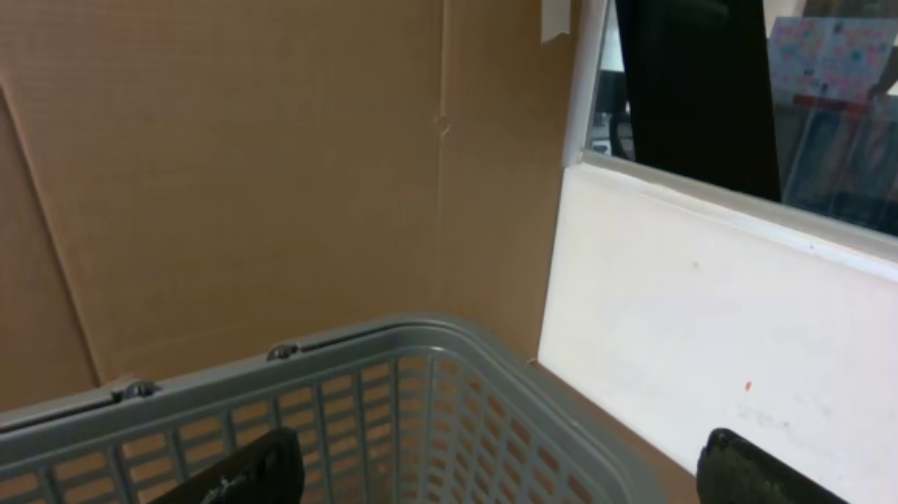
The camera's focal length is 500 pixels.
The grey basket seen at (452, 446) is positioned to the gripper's left.
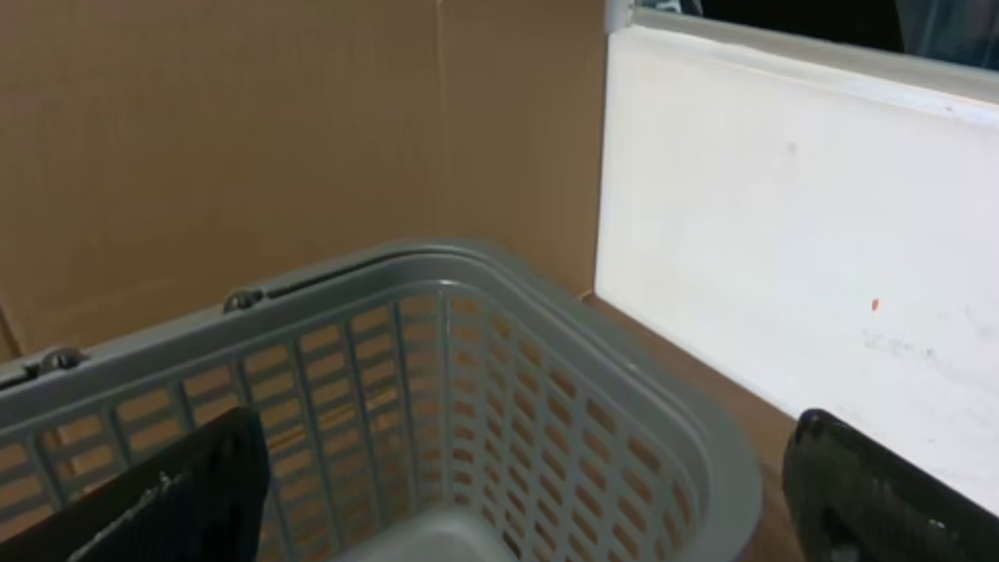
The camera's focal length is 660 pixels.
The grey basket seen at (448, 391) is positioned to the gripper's left.
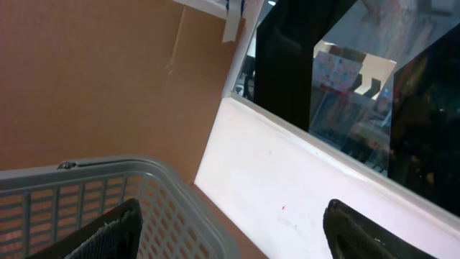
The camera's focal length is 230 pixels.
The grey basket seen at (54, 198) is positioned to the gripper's left.
